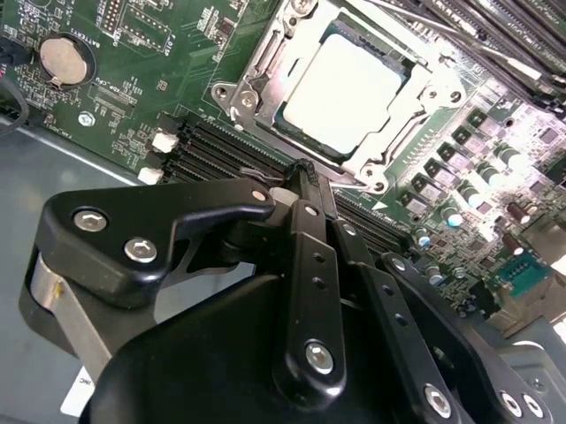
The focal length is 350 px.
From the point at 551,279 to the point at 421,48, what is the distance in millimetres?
155

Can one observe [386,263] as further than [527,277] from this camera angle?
No

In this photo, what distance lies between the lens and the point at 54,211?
7.2 cm

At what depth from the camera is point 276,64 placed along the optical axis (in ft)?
0.500

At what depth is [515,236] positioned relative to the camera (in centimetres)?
20.6

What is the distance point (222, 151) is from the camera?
0.180 m

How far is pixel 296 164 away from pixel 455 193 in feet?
0.305

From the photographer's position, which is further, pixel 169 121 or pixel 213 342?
pixel 169 121

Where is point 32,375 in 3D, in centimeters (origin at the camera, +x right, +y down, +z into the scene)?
(-19.5, 13.0, 27.0)

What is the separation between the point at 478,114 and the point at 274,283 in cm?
14.1

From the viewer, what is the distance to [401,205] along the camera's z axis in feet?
0.644

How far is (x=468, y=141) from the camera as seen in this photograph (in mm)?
168

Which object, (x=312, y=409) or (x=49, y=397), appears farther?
(x=49, y=397)

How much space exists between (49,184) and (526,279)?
28.1cm

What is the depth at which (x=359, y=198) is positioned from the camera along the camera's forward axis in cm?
19.5

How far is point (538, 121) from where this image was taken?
169mm

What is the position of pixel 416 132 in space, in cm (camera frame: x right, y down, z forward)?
(6.7, -3.8, 17.3)
